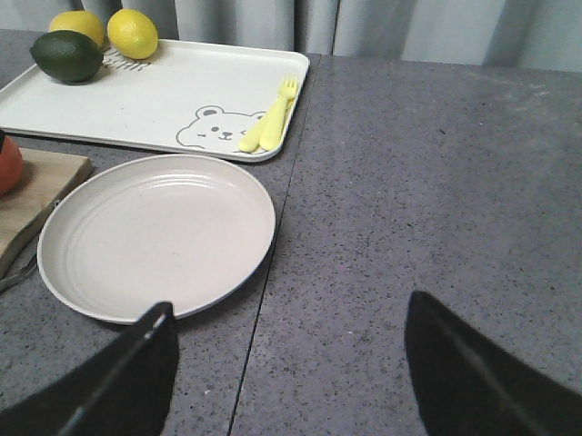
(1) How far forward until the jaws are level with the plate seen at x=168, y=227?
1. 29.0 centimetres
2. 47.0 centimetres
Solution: 1.
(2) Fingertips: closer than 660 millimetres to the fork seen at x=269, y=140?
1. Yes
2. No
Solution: 1.
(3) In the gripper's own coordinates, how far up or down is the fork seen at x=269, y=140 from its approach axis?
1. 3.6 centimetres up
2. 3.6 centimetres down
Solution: 2.
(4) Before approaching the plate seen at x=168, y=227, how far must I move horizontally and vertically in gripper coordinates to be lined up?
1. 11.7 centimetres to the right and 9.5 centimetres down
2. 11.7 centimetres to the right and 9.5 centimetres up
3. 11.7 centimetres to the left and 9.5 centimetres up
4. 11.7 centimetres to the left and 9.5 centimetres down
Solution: 4.
